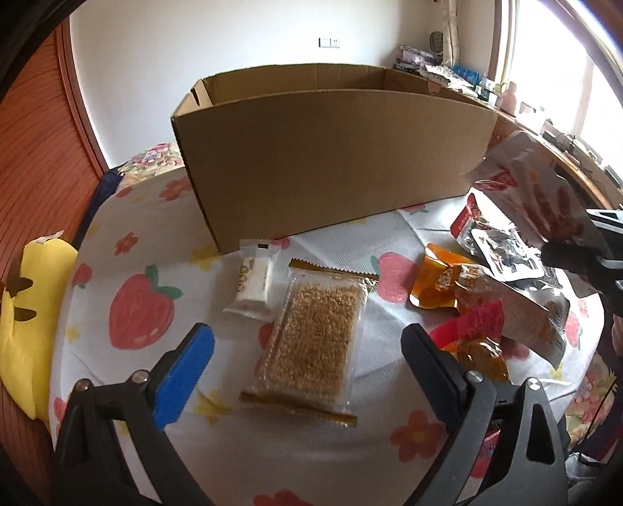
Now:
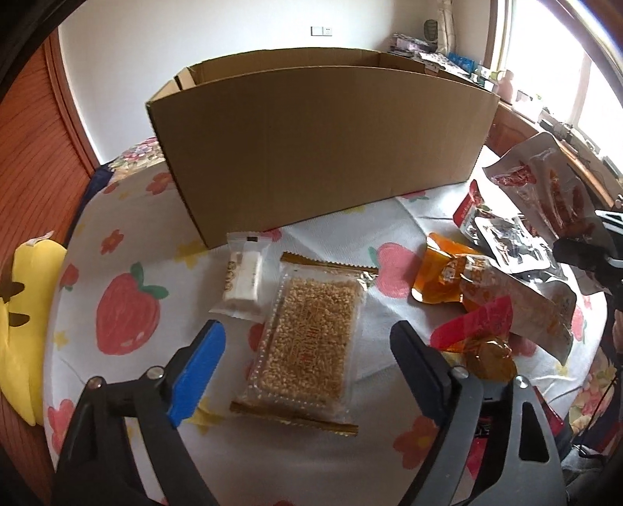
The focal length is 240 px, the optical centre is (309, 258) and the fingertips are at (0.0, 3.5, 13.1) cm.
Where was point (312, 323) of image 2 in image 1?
[317, 323]
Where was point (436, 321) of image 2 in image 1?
[432, 324]
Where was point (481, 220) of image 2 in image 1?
[478, 231]
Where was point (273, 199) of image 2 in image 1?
[284, 210]
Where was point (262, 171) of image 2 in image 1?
[275, 185]
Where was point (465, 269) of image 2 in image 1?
[460, 277]
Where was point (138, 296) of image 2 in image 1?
[152, 296]
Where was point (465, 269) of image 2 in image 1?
[460, 276]
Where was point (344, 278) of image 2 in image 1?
[348, 283]
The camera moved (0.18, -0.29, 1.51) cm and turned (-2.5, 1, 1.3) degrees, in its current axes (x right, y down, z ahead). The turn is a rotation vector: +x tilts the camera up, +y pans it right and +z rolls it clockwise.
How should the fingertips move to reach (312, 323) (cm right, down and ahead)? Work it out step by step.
Same point in image 1: (317, 323)
Lens distortion: too large to triangulate
Depth ≈ 12.4 cm
Right of the camera = (x − centre x) × depth / focal length = (312 − 309) × 12.4 / 240 = 0.2 cm
Down from the camera = (y − centre y) × depth / focal length = (323 − 258) × 12.4 / 240 = 3.4 cm
Offset = (right, down, depth) − fingertips = (0.2, 3.4, 12.4) − (0.0, 3.5, 13.1) = (0.2, -0.1, -0.7) cm
Between the fingers? yes
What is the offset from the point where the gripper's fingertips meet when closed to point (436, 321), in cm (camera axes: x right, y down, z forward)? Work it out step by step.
Same point in image 1: (432, 324)
Lens distortion: noticeable, but triangulation still works here
Without the rotation = (432, 324) rotated by (2.5, -1, -1.3) degrees = (427, 310)
Disparity in y = 310 − 321 = -11 px
Pixels from centre = 310 − 258 = 52 px
Depth = (focal length × move down − pixels from centre × move ahead) / disparity = (240 × (-0.29) − 52 × 1.51) / (-11) = (-69.6 − 78.52) / (-11) = -148.12 / (-11) = 13.5 cm
Right of the camera ≈ 8.2 cm
Down from the camera ≈ 4.0 cm
Offset = (right, down, depth) − fingertips = (8.2, 4.0, 13.5) − (0.0, 3.5, 13.1) = (8.2, 0.5, 0.4) cm
Between the fingers? no
